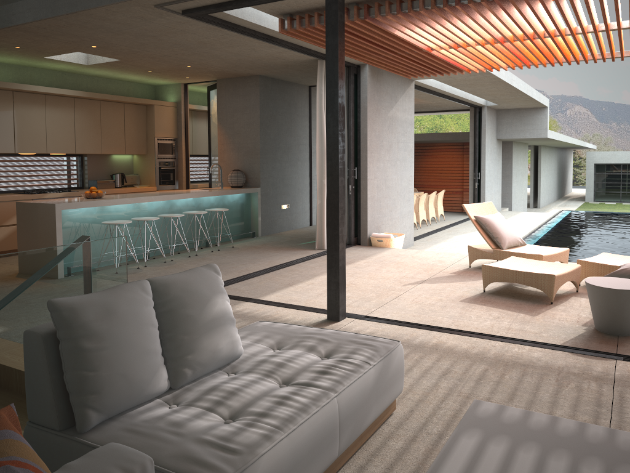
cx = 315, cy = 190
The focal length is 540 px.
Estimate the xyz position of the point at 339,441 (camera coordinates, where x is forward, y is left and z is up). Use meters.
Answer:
(2.34, -0.10, -1.08)

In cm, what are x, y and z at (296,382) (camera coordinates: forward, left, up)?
(246, 8, -86)

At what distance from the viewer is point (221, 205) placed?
9304 millimetres

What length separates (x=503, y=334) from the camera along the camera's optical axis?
4.39 m

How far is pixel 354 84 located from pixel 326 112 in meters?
4.43

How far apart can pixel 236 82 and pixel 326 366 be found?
8195 millimetres

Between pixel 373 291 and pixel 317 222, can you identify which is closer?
pixel 373 291

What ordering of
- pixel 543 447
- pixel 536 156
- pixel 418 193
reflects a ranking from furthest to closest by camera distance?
pixel 536 156
pixel 418 193
pixel 543 447

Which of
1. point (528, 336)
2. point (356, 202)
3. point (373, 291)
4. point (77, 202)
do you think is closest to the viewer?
point (528, 336)

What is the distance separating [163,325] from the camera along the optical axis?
2.44 m

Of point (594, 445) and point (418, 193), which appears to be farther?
point (418, 193)

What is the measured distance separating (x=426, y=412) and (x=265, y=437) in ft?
4.45

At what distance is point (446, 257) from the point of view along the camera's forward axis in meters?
7.84

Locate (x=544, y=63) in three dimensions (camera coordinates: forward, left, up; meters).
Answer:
(7.90, -3.33, 1.85)

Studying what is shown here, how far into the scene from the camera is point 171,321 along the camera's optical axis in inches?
96.4

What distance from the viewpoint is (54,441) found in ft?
6.68

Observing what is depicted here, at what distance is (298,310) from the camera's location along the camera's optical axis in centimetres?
508

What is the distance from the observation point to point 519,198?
21.0 meters

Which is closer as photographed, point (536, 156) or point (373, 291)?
point (373, 291)

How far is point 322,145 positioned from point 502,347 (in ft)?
16.2

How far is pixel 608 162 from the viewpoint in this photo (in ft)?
96.8

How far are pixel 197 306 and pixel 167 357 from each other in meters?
0.26

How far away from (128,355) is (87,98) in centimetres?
824
